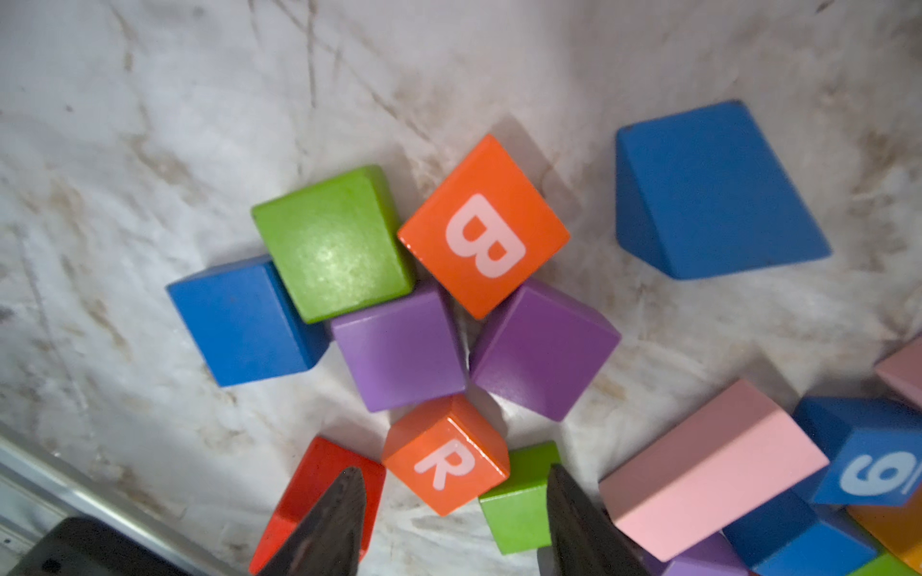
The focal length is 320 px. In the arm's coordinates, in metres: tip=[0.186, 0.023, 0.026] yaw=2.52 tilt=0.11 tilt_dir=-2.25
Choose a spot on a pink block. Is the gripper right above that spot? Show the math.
Pink block: at (737, 452)
Spot straight below the gripper: (455, 472)
Offset right in the image ~ 0.083 m
Offset up in the image ~ 0.008 m
Image right, in the arm's axes = (cos(yaw), sin(yaw)) = (cos(2.52), sin(2.52)) = (-0.813, 0.582)
Image up, in the arm's axes = (-sin(yaw), cos(yaw)) = (-0.582, -0.813)
Move = offset right * image right + offset up * image up = 0.083 * (-0.813, 0.582) + 0.008 * (-0.582, -0.813) = (-0.072, 0.042) m
New position = tip + move = (0.186, 0.023) + (-0.072, 0.042) = (0.114, 0.065) m
Distance to move = sqrt((-0.072)**2 + 0.042**2) = 0.083 m
Lined up (within 0.02 m)? 0.083 >= 0.02, so no
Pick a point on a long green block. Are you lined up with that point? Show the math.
Long green block: at (328, 229)
Spot straight below the gripper: (455, 472)
Offset right in the image ~ -0.028 m
Offset up in the image ~ 0.068 m
Image right, in the arm's axes = (cos(yaw), sin(yaw)) = (cos(2.52), sin(2.52)) = (-0.813, 0.582)
Image up, in the arm's axes = (-sin(yaw), cos(yaw)) = (-0.582, -0.813)
Move = offset right * image right + offset up * image up = -0.028 * (-0.813, 0.582) + 0.068 * (-0.582, -0.813) = (-0.017, -0.072) m
New position = tip + move = (0.186, 0.023) + (-0.017, -0.072) = (0.169, -0.049) m
Distance to move = sqrt((-0.017)**2 + (-0.072)**2) = 0.074 m
Lined up (within 0.02 m)? 0.074 >= 0.02, so no
